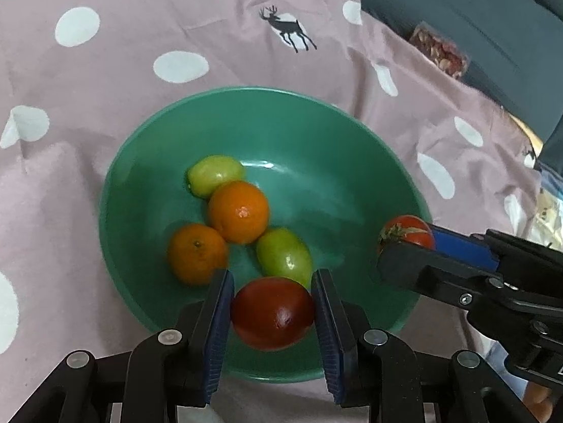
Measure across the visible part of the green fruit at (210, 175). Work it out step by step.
Actual size ≈ 4.5 cm
Edges: (188, 187), (238, 161)
Size in pixels = √((238 - 188)² + (187 - 161)²) = 56 px
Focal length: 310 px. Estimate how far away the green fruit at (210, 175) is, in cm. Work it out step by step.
Depth = focal length · actual size / size in pixels = 310 · 4.5 / 56 = 24.9 cm
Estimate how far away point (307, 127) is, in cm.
25.5
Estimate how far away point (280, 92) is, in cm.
23.9
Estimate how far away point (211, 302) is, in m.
0.096
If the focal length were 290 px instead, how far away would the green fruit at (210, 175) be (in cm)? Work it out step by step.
Depth = focal length · actual size / size in pixels = 290 · 4.5 / 56 = 23.3 cm
